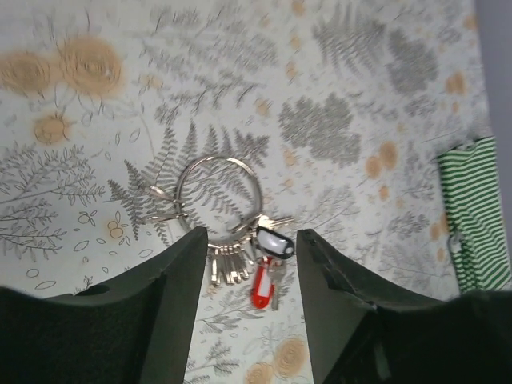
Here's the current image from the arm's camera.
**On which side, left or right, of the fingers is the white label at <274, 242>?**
Right

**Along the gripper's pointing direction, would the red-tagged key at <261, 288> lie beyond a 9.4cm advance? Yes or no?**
No

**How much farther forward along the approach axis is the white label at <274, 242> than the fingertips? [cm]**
About 7.7cm

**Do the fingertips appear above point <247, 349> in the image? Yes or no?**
Yes

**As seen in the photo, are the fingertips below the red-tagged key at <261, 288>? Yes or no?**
No

